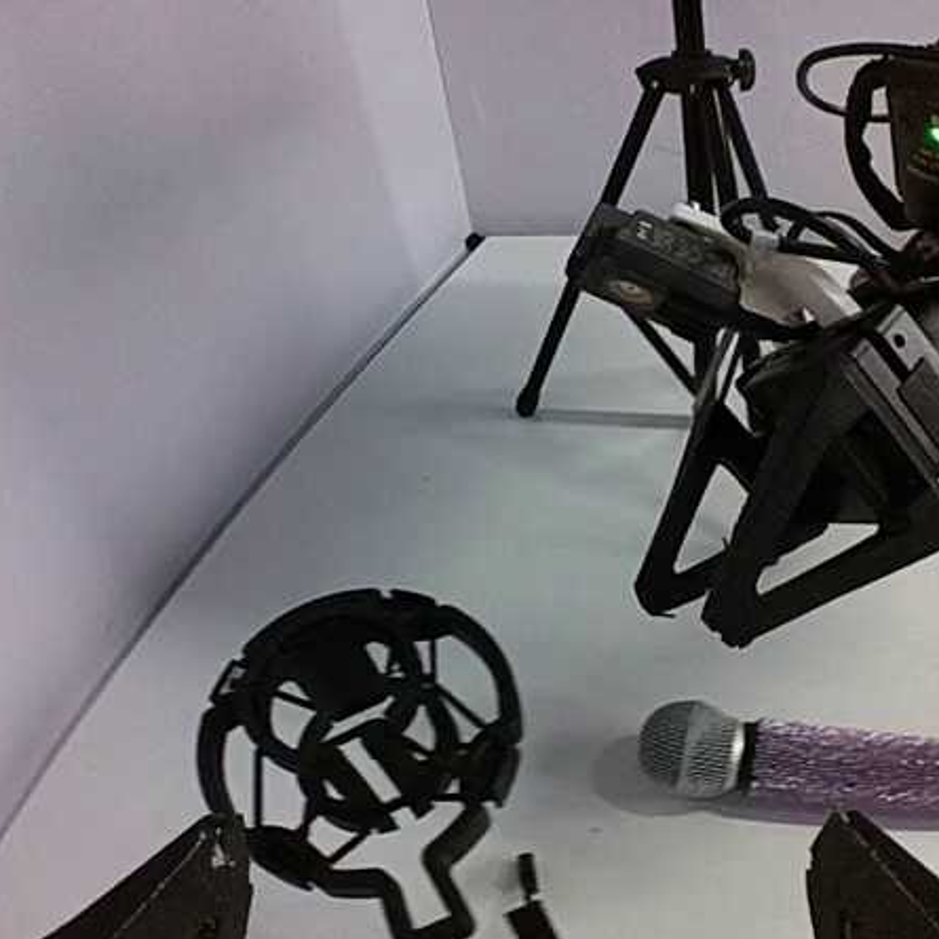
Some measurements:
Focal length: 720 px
Q1. With pixel columns counted from the left edge, is the centre column minus the small mic stand at pixel x=695, y=74's column positive or negative?
A1. Negative

Q2. Is the glittery purple microphone closer to the right or left edge of the photo?
A2. Right

Q3. Which half of a non-mirrored copy of this photo contains the glittery purple microphone, right or left?
A3. Right

Q4. Suppose a half-photo thumbnail must exclude the part of the small mic stand at pixel x=695, y=74. Which half, left or right, should it show?
A4. Left

